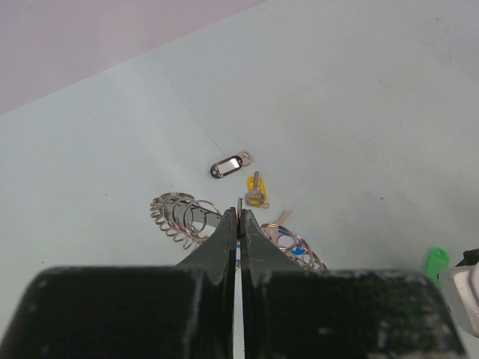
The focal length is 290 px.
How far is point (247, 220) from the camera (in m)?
0.127
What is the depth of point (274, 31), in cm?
55.2
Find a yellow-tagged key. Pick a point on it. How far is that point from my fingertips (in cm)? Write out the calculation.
Where the fingertips would meet: pixel (238, 216), depth ≈ 14.9 cm
Yellow-tagged key: pixel (257, 197), depth ≈ 39.7 cm
Forward = object depth − fingertip depth = 39.7 − 14.9 = 24.8 cm
Right of the fingertips ≈ 2.2 cm
Down from the fingertips ≈ 0.4 cm
Straight-line distance = √(forward² + right² + down²) = √(24.8² + 2.2² + 0.4²) = 24.9 cm
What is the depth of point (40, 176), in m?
0.429
